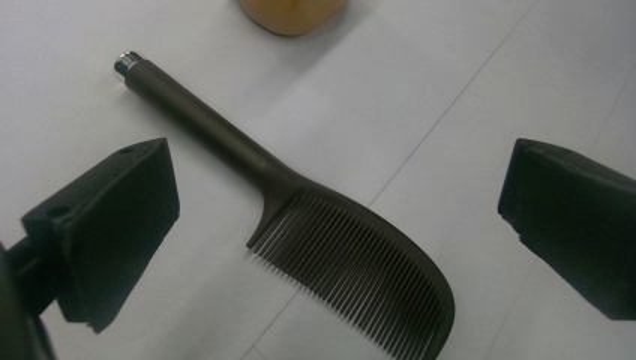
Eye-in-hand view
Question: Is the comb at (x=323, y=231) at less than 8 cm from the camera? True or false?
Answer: False

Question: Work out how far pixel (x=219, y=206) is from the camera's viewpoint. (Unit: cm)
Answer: Roughly 16.6 cm.

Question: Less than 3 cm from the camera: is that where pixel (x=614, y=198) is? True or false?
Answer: False

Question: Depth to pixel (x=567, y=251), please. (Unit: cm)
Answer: The camera is 7.0 cm from pixel (x=567, y=251).

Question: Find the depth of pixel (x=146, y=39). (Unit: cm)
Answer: Somewhere near 19.4 cm.

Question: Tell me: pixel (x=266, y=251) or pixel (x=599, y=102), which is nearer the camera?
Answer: Pixel (x=266, y=251) is nearer the lens.

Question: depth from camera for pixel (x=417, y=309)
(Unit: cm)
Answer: 15.9 cm, roughly.

